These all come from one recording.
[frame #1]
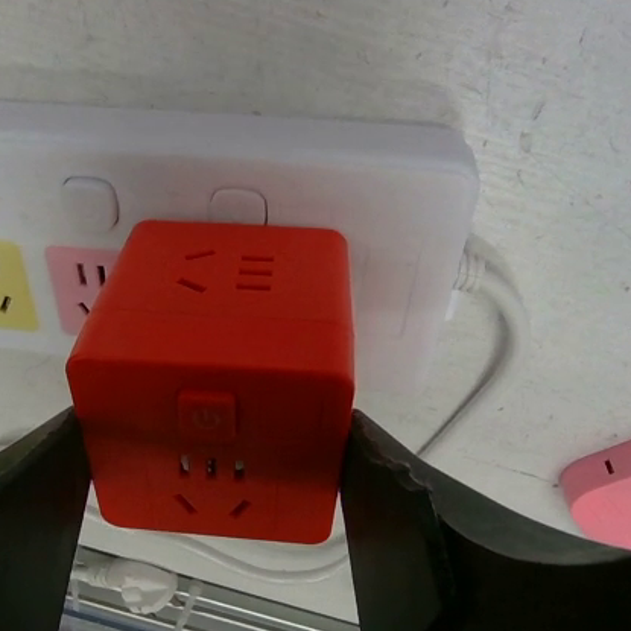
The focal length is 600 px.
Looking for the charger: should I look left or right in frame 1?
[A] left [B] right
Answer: A
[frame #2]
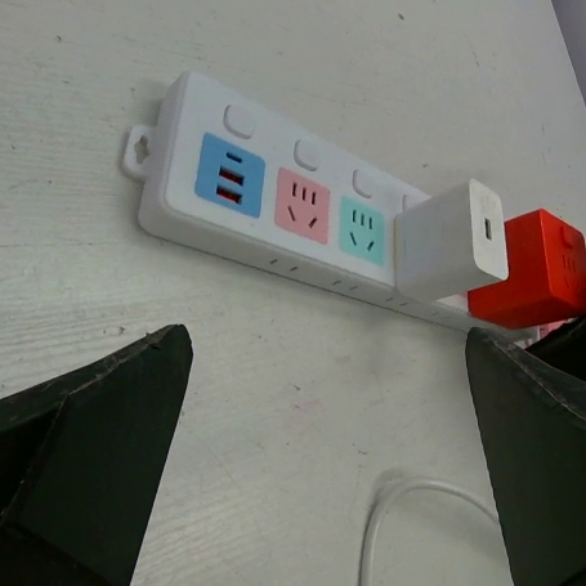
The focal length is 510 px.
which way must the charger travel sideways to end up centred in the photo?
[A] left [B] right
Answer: A
